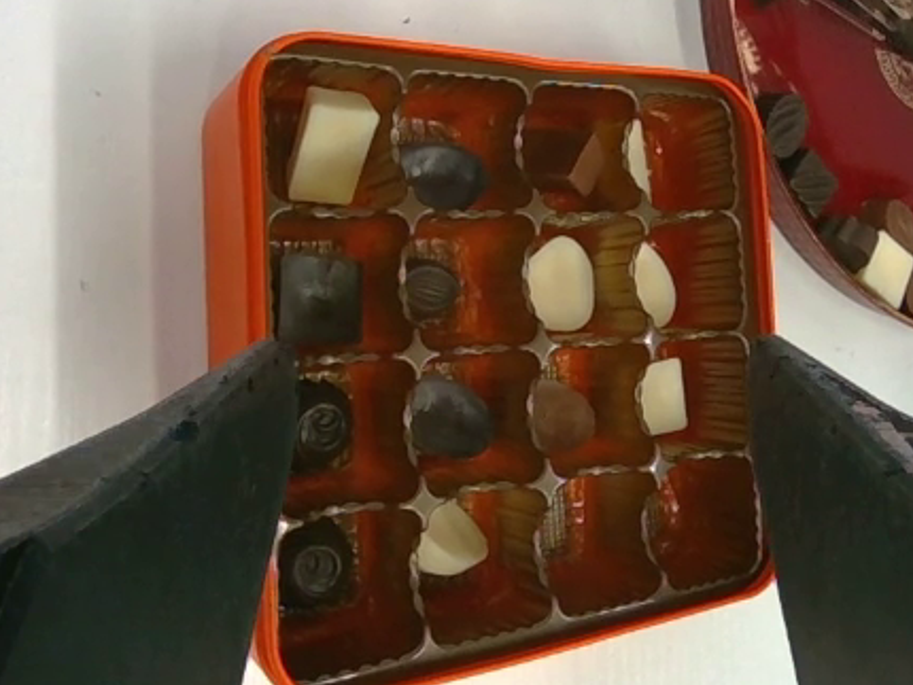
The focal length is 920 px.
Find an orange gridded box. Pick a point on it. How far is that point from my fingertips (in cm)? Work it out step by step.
Where the fingertips would meet: pixel (518, 358), depth ~ 14.9 cm
Orange gridded box: pixel (618, 520), depth ~ 30.4 cm
Ahead = object depth - fingertip depth = 30.4 - 14.9 = 15.5 cm
Right of the fingertips ~ 3.1 cm
Down from the fingertips ~ 7.3 cm
Straight-line distance = sqrt(ahead**2 + right**2 + down**2) = sqrt(15.5**2 + 3.1**2 + 7.3**2) = 17.4 cm
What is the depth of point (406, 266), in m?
0.29
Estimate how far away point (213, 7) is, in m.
0.29
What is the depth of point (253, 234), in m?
0.24
